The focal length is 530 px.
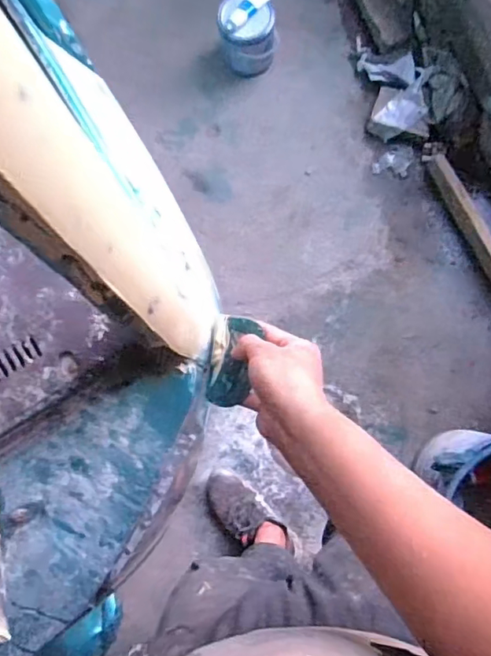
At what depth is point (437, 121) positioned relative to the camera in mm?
1437

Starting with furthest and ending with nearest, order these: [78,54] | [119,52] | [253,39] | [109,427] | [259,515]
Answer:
[119,52] > [253,39] > [259,515] > [78,54] > [109,427]

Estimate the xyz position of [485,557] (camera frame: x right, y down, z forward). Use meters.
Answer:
(0.160, 0.153, 0.356)

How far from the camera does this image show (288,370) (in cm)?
46.3

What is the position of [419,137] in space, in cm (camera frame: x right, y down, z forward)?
(48.6, -53.3, 146.9)

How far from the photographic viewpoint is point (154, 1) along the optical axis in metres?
1.678

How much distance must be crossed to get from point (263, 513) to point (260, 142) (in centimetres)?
103.8

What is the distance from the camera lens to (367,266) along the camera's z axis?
4.923ft

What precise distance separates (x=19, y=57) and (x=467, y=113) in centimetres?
144.1

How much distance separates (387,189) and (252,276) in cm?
46.4

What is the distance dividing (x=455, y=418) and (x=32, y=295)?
1.265m

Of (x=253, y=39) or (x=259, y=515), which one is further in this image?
(x=253, y=39)

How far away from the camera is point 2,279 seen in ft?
1.582

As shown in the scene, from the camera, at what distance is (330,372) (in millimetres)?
1466

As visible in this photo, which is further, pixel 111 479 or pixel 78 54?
pixel 78 54

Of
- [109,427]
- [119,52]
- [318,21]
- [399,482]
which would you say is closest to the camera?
[399,482]

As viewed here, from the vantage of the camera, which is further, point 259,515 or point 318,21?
point 318,21

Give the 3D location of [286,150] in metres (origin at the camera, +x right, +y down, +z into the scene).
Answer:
(0.120, -0.527, 1.562)

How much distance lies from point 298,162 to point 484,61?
538 millimetres

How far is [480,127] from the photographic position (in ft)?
4.583

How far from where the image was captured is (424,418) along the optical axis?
146.5cm

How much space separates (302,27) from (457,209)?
738 millimetres

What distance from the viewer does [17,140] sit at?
22.1 centimetres
